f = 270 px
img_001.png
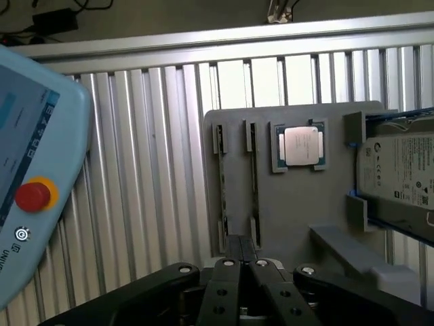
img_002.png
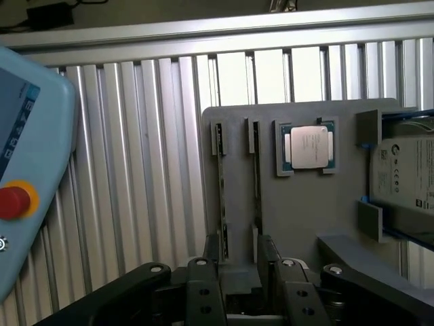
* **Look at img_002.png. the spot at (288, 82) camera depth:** 287 mm.
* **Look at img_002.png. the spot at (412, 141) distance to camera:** 217 mm.
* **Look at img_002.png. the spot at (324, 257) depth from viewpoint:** 290 mm.
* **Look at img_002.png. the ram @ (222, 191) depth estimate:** 279 mm.
